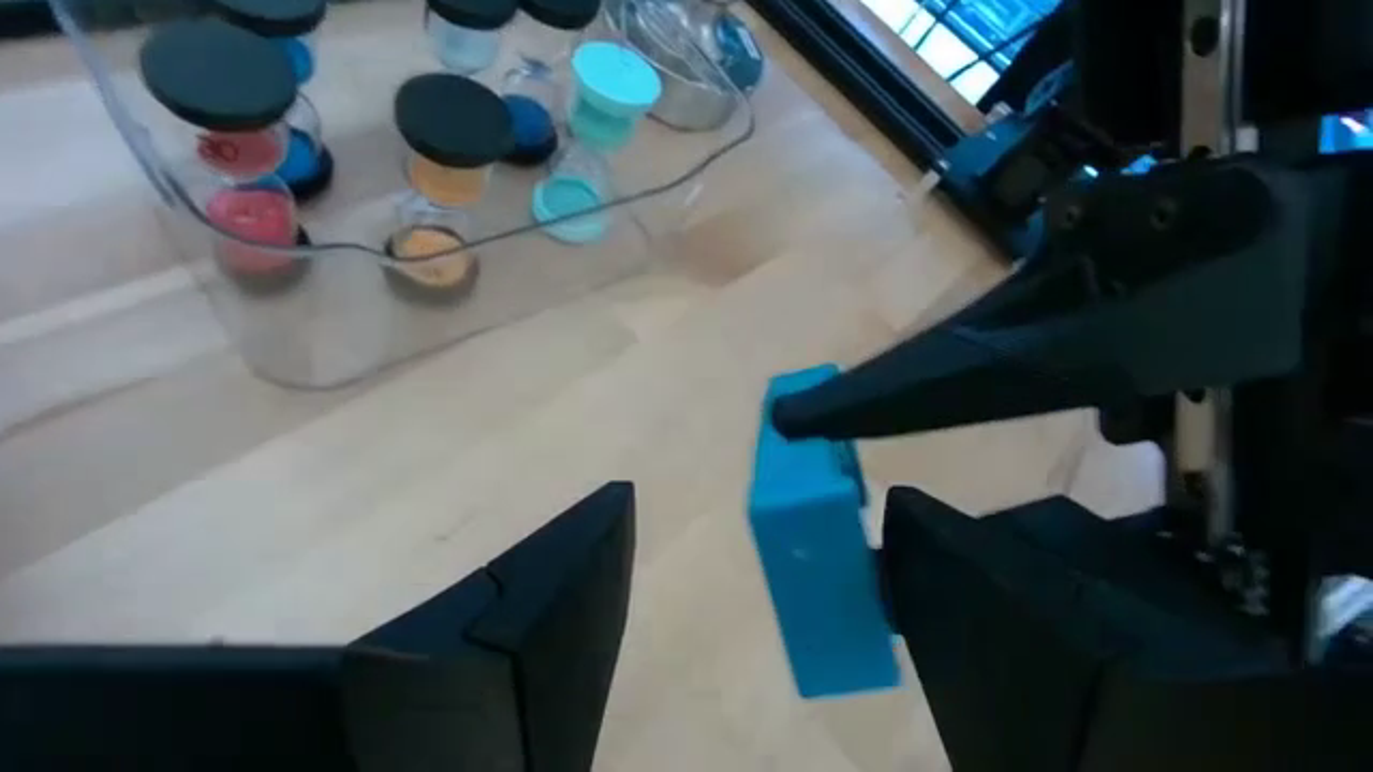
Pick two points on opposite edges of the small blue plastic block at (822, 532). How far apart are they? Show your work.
True size ≈ 1.6 cm
Edges: (756, 545), (864, 525)
Size in the image = √((864 − 756)² + (545 − 525)²) = 110 px
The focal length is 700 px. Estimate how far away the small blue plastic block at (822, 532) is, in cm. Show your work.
Distance = focal length × true size / size in the image = 700 × 1.6 / 110 = 10.2 cm
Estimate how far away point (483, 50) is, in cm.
33.2
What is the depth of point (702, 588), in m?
0.327
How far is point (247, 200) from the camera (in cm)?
28.2
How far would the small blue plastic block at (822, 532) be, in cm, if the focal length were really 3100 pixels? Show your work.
Distance = focal length × true size / size in the image = 3100 × 1.6 / 110 = 45.1 cm
